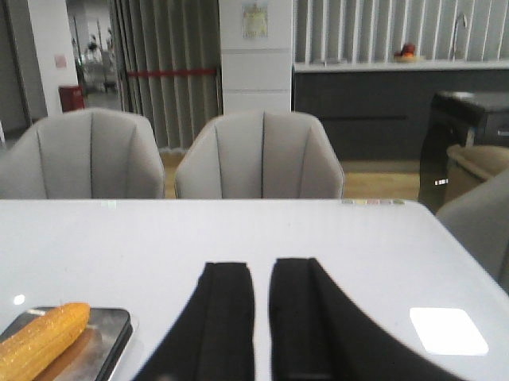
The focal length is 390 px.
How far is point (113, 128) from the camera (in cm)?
119.7
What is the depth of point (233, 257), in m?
0.66
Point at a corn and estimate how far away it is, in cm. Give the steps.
Pixel: (30, 349)
Endpoints: (30, 322), (55, 358)
Size in the image = sqrt((55 - 30)**2 + (358 - 322)**2) = 44 px
Actual size ~ 4.5 cm
Depth = focal length * actual size / size in the image = 390 * 4.5 / 44 = 39.9 cm
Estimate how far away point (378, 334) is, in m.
0.08
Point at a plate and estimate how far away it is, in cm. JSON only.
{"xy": [91, 359], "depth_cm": 40.8}
